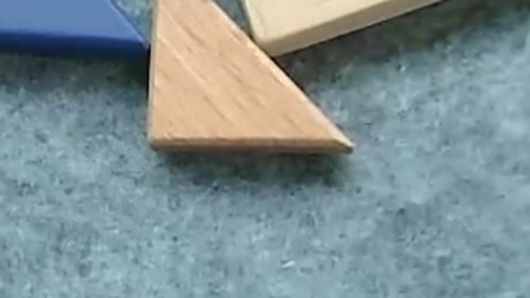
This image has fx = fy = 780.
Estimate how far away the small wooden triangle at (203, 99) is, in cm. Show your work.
Actual size ≈ 2.4 cm
Endpoints: (156, 147), (257, 47)
Size in pixels = √((257 − 156)² + (147 − 47)²) = 142 px
Depth = focal length × actual size / size in pixels = 780 × 2.4 / 142 = 13.2 cm
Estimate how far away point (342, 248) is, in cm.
13.3
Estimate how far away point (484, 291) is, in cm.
13.0
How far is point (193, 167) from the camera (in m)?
0.139
